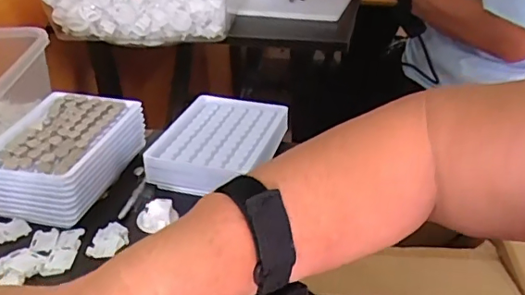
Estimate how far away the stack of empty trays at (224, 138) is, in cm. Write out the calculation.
Endpoints: (148, 147), (279, 147)
Physical size ≈ 12.6 cm
Size in the image = 279 − 148 = 131 px
Focal length ≈ 520 px
Distance from the camera = focal length × physical size ÷ size in the image = 520 × 12.6 ÷ 131 = 50.0 cm
